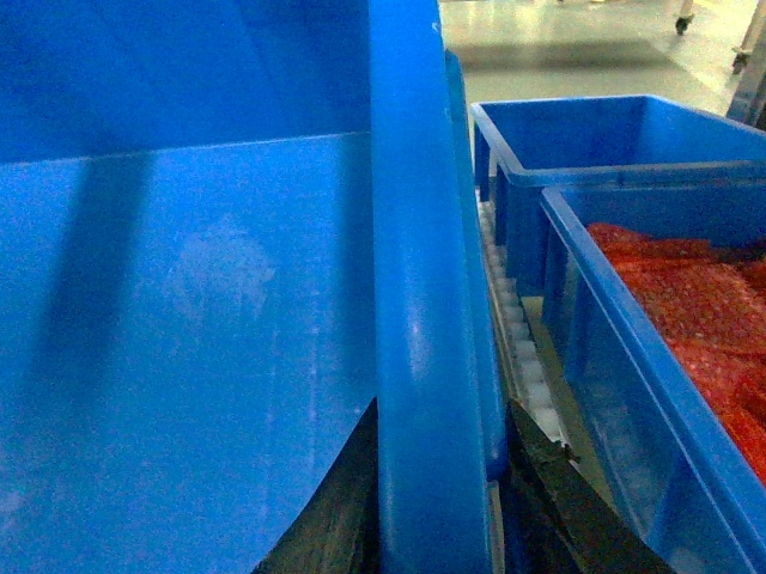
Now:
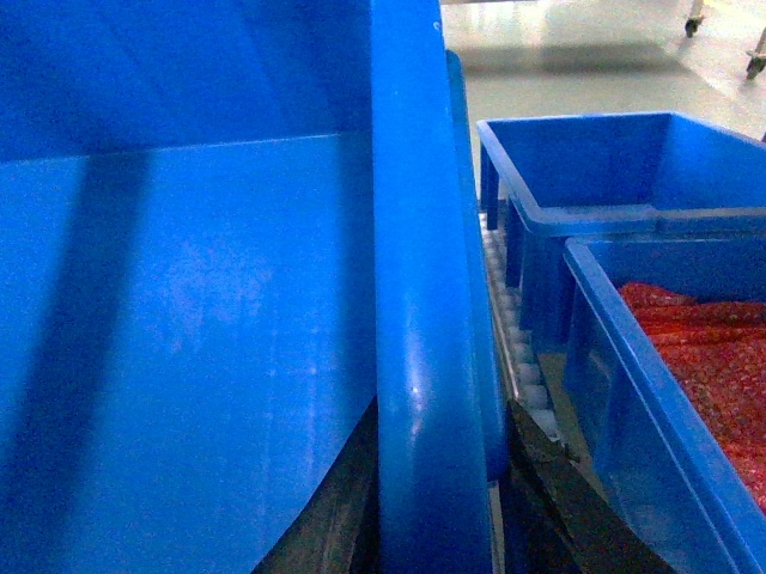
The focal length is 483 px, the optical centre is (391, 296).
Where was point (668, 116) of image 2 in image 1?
[645, 98]
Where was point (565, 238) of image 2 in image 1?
[542, 188]
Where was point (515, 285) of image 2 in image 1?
[503, 241]
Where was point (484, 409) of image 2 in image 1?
on the gripper
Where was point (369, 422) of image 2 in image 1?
on the gripper
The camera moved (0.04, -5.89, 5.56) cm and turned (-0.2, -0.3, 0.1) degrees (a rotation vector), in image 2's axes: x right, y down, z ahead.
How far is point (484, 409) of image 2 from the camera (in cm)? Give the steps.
Match in image 1: it moves with the camera, so can't triangulate
Depth ~ 7.9 cm
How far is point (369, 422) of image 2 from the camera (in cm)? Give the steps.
Match in image 1: it moves with the camera, so can't triangulate
Depth ~ 8.1 cm
